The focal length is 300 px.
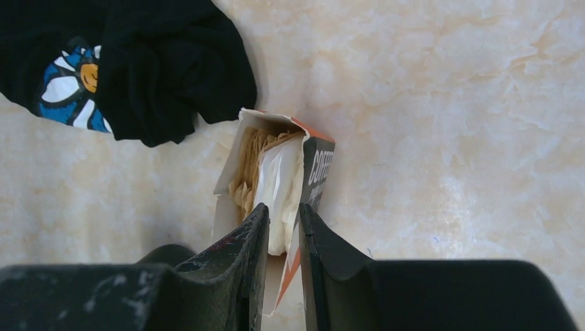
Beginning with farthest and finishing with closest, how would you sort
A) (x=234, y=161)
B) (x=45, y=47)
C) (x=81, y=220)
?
(x=81, y=220)
(x=45, y=47)
(x=234, y=161)

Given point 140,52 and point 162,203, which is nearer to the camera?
point 140,52

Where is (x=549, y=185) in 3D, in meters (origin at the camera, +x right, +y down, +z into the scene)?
(0.238, 0.017, 0.273)

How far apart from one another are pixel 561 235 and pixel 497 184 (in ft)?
0.229

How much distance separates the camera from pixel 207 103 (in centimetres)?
32.7

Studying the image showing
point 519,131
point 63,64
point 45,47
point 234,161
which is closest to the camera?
point 234,161

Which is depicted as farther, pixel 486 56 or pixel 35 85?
pixel 35 85

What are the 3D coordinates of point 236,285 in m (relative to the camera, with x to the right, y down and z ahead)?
(-0.013, 0.027, 0.068)

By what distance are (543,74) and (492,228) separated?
15.1cm

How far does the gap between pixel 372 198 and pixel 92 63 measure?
357 mm

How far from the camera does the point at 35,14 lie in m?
0.380

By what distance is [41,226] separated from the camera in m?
0.446

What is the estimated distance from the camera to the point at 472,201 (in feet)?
0.953

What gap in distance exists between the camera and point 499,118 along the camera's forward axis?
0.926ft

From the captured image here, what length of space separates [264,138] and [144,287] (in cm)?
19.7

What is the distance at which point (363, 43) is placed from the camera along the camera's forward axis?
1.028ft

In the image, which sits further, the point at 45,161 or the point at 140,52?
the point at 45,161

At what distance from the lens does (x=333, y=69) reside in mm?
323

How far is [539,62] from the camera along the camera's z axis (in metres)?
0.272

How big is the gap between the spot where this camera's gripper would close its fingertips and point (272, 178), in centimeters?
6.5

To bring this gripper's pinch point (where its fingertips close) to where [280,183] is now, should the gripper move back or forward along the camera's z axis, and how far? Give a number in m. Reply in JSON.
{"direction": "forward", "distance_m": 0.064}

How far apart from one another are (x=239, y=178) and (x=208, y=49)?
0.164 m

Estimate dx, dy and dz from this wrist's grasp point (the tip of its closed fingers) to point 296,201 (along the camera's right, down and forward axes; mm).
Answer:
(7, 4, 66)

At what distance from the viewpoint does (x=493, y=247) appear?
0.941 feet

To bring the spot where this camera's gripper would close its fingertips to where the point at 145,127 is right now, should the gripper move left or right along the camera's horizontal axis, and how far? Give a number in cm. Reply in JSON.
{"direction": "left", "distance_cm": 15.1}

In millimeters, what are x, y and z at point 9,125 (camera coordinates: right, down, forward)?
(-438, -64, 456)

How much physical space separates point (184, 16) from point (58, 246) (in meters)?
0.381
